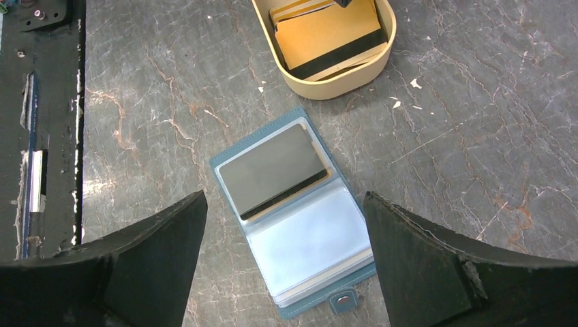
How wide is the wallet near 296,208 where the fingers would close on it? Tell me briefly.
9.7 cm
